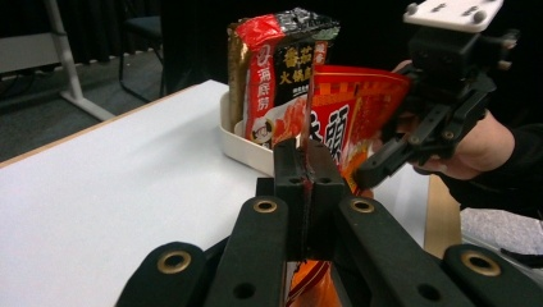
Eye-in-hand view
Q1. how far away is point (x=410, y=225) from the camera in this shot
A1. 0.373 meters.

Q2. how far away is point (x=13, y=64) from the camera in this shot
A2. 1.348 meters.

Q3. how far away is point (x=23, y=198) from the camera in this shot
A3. 0.313 meters.

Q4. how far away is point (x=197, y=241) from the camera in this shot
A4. 0.305 meters.

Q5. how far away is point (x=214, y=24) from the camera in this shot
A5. 1.253 meters.

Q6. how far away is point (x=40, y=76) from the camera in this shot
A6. 1.830 meters.

